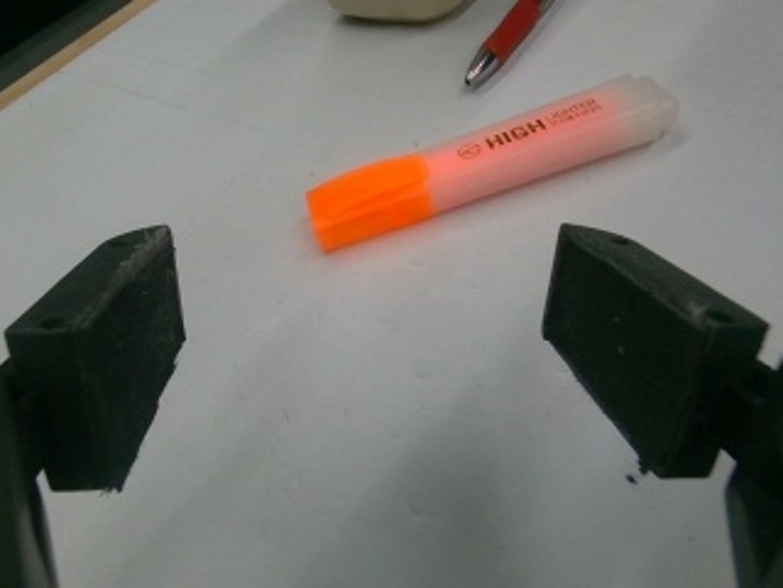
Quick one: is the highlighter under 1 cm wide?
no

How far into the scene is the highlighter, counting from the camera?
17.0 cm

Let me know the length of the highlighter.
11.9 cm

